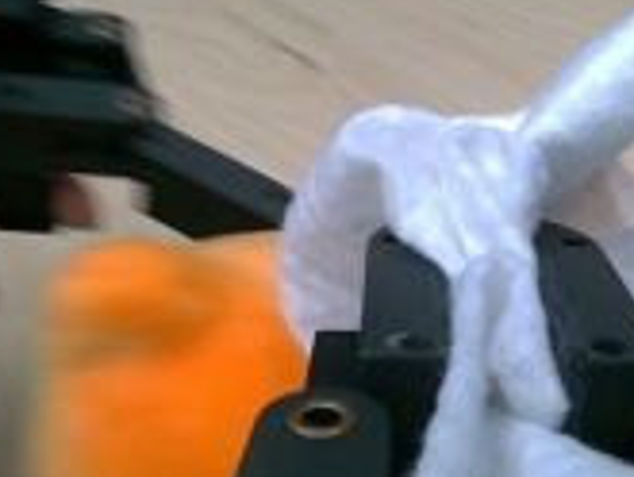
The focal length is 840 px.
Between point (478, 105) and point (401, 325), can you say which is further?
point (478, 105)

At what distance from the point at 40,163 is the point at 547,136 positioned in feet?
0.384

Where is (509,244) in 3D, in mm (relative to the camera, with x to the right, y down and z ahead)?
(21, 1, 90)

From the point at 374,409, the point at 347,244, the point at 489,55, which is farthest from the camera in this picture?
the point at 489,55

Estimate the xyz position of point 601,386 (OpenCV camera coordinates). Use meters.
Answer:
(0.026, 0.014, 0.075)

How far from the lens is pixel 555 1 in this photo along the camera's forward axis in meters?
0.421

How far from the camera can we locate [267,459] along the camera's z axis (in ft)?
0.212

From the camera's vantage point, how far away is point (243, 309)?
13.5cm

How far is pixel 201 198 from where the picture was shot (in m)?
0.169

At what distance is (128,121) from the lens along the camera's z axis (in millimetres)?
173

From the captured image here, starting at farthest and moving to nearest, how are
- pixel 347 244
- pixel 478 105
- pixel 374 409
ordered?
pixel 478 105, pixel 347 244, pixel 374 409

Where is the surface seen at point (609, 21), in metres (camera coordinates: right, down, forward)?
(0.143, -0.107, 0.397)

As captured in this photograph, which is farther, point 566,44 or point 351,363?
point 566,44

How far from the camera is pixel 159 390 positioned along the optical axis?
12.2 cm

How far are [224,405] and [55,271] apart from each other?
228mm

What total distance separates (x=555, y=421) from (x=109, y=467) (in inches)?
2.48

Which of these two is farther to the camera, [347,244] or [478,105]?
[478,105]

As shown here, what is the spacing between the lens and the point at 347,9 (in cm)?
45.1

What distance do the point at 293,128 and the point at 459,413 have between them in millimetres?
306

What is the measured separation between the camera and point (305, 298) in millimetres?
125

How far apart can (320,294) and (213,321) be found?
2.0 cm

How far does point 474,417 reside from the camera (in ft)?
0.249
